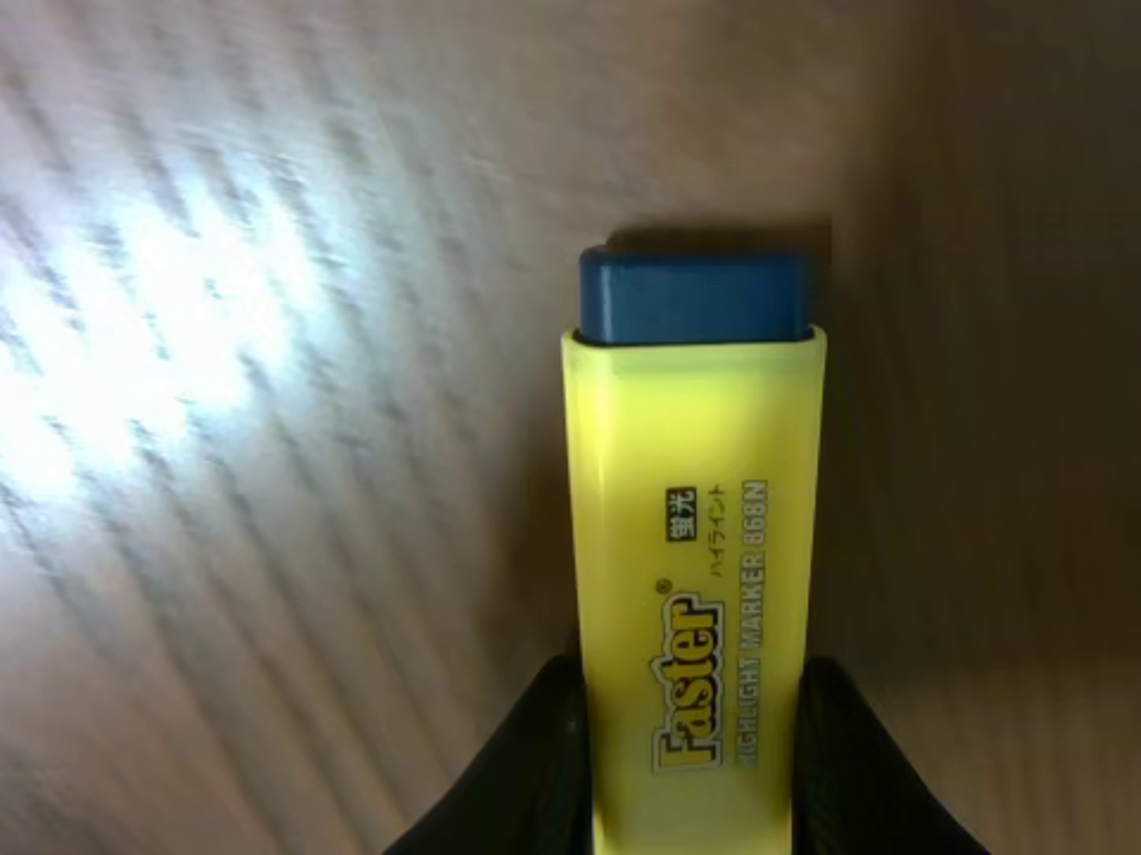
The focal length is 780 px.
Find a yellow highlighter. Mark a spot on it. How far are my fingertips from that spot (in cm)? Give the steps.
Where the fingertips would meet: pixel (679, 701), depth ≈ 9.5 cm
Yellow highlighter: pixel (692, 347), depth ≈ 7.2 cm
Ahead = object depth - fingertip depth = 7.2 - 9.5 = -2.3 cm
Right of the fingertips ≈ 0.2 cm
Down from the fingertips ≈ -4.1 cm
Total distance = √(ahead² + right² + down²) = √((-2.3)² + 0.2² + (-4.1)²) = 4.7 cm
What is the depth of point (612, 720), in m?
0.08
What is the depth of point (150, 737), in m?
0.10
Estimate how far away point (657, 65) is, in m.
0.08
